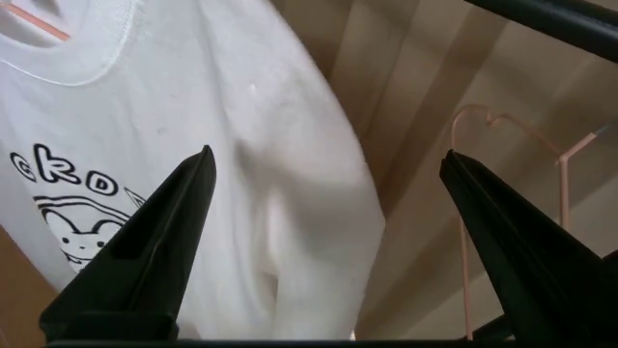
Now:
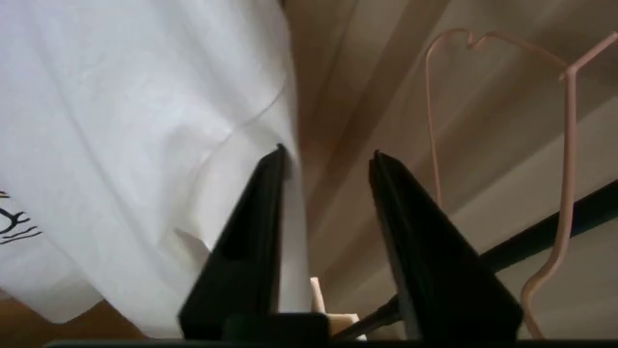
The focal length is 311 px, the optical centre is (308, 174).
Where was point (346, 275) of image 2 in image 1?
[382, 327]
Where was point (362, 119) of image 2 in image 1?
[396, 174]
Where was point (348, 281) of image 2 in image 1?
[384, 334]
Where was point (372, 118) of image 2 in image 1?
[405, 174]
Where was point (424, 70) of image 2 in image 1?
[452, 133]
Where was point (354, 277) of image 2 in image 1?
[391, 330]
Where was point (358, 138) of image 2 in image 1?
[393, 192]
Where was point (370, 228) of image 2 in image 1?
[406, 279]
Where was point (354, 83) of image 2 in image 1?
[388, 143]
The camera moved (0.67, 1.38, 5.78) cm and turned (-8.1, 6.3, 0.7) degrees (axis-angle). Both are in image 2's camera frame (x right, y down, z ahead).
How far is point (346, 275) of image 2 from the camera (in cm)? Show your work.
Same point in image 1: (382, 327)
Lens distortion: small
With the camera's turn undone = (382, 327) rotated by (8.1, -6.3, -0.7) degrees = (345, 273)
Parallax in y = 273 - 275 = -2 px, too small to triangulate
Depth ~ 100.6 cm
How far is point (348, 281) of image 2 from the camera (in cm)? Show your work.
Same point in image 1: (384, 334)
Lens distortion: small
With the camera's turn undone = (384, 334) rotated by (8.1, -6.3, -0.7) degrees = (347, 279)
Parallax in y = 279 - 281 = -2 px, too small to triangulate
Depth ~ 101.5 cm
